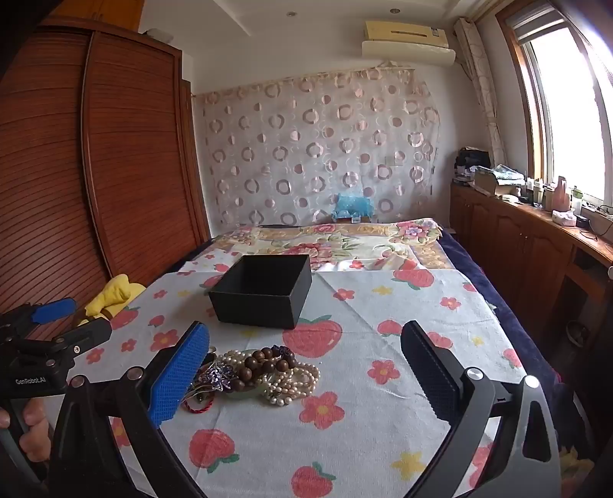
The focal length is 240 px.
Prompt: Which would the camera see as farther away: the spot at pixel (115, 281) or the spot at pixel (476, 147)?
Response: The spot at pixel (476, 147) is further away.

Prompt: Which would the camera see as farther away: the spot at pixel (128, 404) or the spot at pixel (454, 96)?
Response: The spot at pixel (454, 96) is further away.

Prompt: Which would the camera see as farther away: the spot at pixel (107, 292) or the spot at pixel (382, 138)?
Response: The spot at pixel (382, 138) is further away.

Prompt: Let me know the depth of the spot at pixel (325, 79). I need it in metres.
Response: Estimated at 1.70 m.

Prompt: Straight-line distance, the spot at pixel (476, 147) to the spot at pixel (115, 281), in metres?
Response: Roughly 2.78 m.

